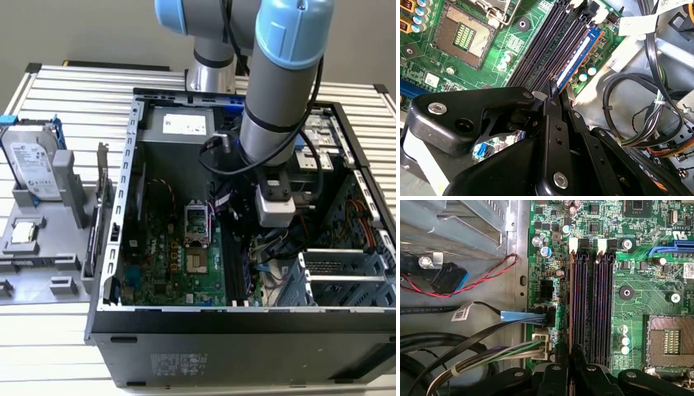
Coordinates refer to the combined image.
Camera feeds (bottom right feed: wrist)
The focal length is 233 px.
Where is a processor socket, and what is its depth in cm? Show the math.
Pixel: (672, 339)
Endpoints: (672, 366), (673, 315)
Apparent size = √((673 − 672)² + (366 − 315)²) = 51 px
Real size ≈ 4.0 cm
Distance from the camera = focal length × real size ÷ apparent size = 233 × 4.0 ÷ 51 = 18.3 cm
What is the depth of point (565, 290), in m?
0.184
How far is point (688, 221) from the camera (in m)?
0.184
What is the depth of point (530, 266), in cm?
18.7
